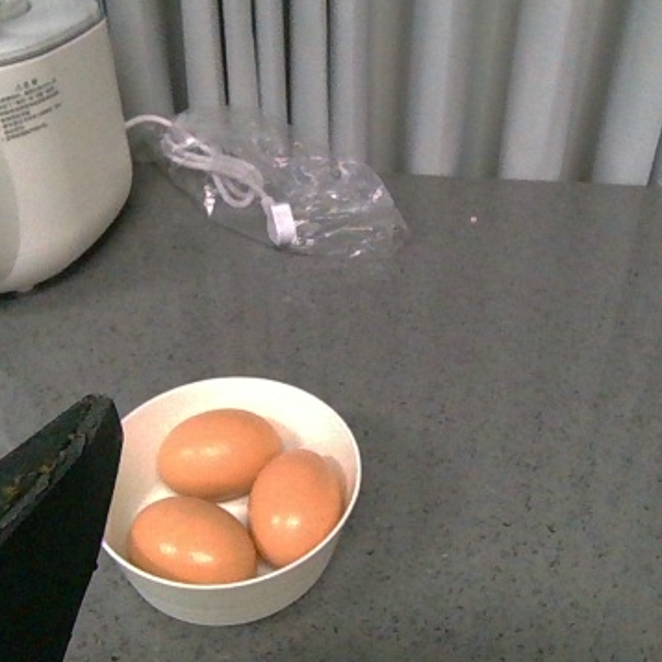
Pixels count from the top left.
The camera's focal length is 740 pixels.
Query: How wide should I open the fingers to get around the neighbour egg seen at 186,540? Give it in centimeters. Leave out the unit.
Result: 3.6
Query: What would a ruler say the neighbour egg seen at 186,540 is, lengthwise? Give it in centimeters. Leave out the unit.
Result: 5.1
Query: What's the camera's distance to the neighbour egg seen at 186,540? Give it in centimeters. Leave out the unit.
Result: 29.8
